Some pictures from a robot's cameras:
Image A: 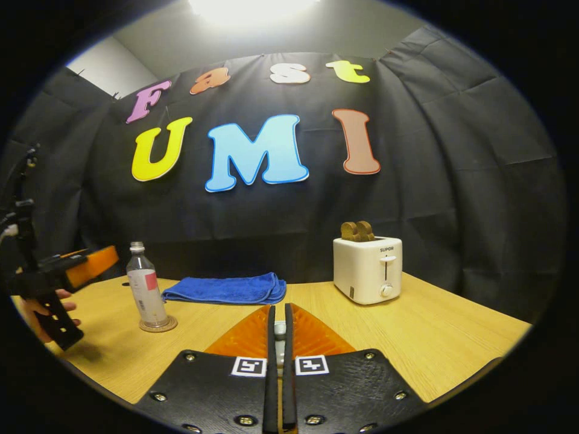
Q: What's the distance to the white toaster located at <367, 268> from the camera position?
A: 0.383 meters
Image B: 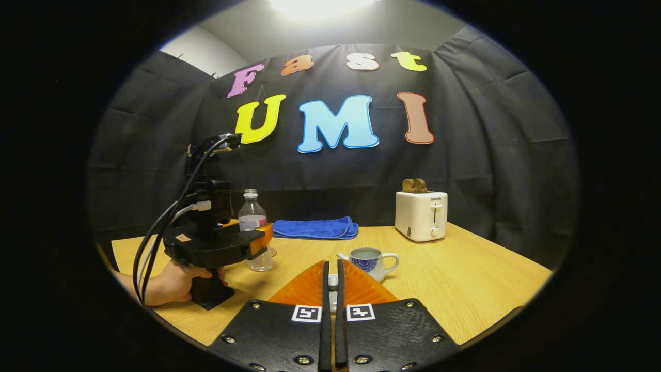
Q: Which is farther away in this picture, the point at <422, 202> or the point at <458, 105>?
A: the point at <458, 105>
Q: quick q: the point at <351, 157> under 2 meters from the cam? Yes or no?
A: yes
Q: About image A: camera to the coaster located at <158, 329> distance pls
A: 0.258 meters
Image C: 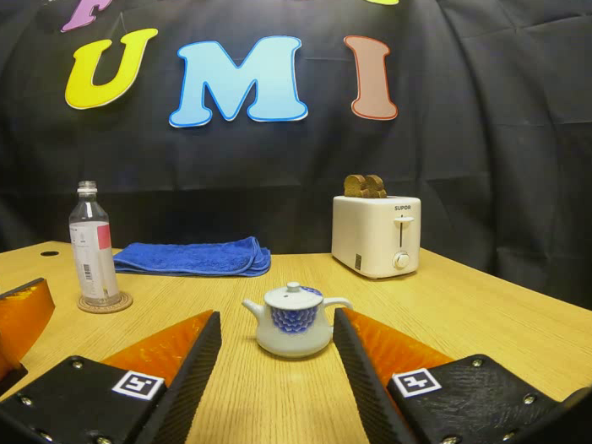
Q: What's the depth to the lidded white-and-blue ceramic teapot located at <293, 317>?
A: 0.252 meters
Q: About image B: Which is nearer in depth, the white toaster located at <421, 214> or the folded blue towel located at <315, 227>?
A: the white toaster
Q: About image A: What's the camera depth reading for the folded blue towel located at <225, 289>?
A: 0.496 meters
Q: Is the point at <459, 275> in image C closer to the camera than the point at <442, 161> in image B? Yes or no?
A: yes
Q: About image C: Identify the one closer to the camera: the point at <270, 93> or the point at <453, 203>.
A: the point at <270, 93>
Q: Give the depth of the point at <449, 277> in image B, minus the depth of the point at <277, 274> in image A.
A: -0.401 meters
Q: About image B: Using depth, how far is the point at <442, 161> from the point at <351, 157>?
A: 0.437 meters
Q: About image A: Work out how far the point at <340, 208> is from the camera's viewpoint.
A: 0.633 meters
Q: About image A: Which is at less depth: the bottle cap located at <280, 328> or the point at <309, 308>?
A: the bottle cap located at <280, 328>
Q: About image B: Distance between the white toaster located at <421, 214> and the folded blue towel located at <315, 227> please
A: 0.384 meters
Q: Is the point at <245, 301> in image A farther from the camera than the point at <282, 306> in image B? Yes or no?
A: yes
